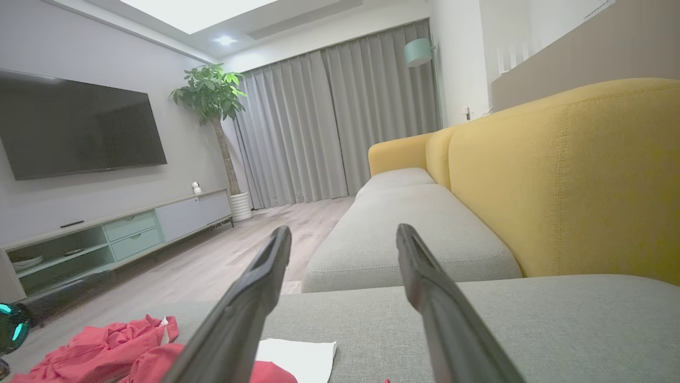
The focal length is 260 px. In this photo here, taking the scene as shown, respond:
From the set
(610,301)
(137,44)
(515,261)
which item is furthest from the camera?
(137,44)

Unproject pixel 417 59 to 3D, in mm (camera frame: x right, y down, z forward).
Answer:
(887, -1757, 2975)

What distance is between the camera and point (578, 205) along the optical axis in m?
0.483

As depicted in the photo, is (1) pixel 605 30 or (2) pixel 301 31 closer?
(1) pixel 605 30

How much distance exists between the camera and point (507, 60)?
151.8 cm

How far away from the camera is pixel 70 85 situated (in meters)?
1.923

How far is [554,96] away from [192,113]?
376.3 centimetres

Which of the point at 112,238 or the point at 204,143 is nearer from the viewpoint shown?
the point at 112,238

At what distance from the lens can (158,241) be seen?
223.9cm

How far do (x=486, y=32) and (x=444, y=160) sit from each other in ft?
2.630

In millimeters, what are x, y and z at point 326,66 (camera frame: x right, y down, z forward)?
(-190, -2060, 3683)

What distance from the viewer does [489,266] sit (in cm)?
61.3

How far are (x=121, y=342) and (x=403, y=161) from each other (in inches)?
108.48

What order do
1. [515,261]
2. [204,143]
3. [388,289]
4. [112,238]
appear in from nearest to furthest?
[388,289]
[515,261]
[112,238]
[204,143]

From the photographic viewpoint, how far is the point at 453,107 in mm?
2625

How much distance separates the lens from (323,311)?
44.0 cm

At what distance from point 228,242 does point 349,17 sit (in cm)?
327.6

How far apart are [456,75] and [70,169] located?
323.2 centimetres

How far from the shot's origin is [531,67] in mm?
1099

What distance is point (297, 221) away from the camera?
2945 mm

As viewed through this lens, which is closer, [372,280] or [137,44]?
[372,280]

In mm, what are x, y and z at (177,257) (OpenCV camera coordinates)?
(-1491, 412, 2371)

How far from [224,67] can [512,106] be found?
4068 mm
